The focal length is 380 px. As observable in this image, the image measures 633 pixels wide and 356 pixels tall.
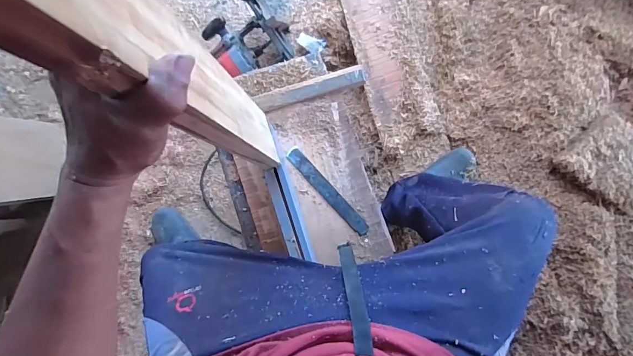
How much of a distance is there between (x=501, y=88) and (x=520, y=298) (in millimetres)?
647

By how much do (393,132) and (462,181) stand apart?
33.7 cm

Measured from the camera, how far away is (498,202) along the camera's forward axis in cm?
60.6

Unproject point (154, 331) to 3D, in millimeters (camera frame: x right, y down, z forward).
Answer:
(-253, 240, 588)

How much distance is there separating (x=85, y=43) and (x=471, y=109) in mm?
1000

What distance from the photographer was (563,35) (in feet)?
3.17

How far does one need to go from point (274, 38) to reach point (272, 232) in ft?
1.99

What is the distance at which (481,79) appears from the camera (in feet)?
3.37

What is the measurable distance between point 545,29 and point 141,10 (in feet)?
3.49

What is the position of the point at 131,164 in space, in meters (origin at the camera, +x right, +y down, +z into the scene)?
(-0.121, -0.009, 0.251)

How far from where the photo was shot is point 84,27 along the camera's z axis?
0.538 ft

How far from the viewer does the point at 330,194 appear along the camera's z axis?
0.72 m

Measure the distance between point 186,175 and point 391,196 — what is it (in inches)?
26.34

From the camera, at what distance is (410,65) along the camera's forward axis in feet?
3.57

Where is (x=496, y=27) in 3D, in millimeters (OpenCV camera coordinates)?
(515, -429, 1074)

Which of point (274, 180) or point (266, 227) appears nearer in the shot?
point (274, 180)

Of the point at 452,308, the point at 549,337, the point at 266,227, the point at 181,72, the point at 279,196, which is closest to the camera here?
the point at 181,72

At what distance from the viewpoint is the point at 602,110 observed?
91.2cm

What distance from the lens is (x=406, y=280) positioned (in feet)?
1.78

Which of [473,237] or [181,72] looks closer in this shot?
[181,72]

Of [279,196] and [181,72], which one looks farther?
[279,196]

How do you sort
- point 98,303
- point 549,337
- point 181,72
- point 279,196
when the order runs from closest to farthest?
point 181,72 < point 98,303 < point 279,196 < point 549,337

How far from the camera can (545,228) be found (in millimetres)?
547
